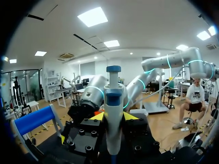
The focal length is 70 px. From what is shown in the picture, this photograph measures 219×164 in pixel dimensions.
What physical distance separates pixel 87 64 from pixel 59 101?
3777 mm

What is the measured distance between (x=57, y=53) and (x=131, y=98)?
159.69 inches

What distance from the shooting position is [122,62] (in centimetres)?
510.7

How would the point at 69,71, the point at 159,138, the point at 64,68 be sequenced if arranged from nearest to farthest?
the point at 159,138 → the point at 64,68 → the point at 69,71

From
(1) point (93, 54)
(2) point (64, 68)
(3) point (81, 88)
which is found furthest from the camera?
(2) point (64, 68)

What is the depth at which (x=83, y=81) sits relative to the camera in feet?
17.777

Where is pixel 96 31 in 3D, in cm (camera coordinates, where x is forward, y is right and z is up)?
(176.4, -49.8, 169.6)

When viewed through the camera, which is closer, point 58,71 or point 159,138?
point 159,138

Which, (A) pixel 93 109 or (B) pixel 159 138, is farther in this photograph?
(B) pixel 159 138

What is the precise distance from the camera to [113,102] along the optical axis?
0.296 ft

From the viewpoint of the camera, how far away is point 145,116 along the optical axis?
0.620 m

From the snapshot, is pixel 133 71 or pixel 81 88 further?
pixel 133 71

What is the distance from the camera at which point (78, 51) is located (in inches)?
125.52

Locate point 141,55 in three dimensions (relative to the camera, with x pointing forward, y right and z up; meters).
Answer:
(4.351, 1.956, 2.058)

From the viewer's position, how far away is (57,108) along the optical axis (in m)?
2.409

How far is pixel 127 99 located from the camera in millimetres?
341

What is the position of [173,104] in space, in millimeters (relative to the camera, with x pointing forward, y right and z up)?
(2154, 2511, -770)

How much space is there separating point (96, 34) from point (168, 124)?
336.2 centimetres

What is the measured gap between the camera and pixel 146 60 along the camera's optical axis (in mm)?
494

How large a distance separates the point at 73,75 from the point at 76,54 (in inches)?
96.96

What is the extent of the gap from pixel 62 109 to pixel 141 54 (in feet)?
17.477

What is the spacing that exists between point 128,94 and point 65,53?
405.5 cm

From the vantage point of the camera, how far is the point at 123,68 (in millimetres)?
5133
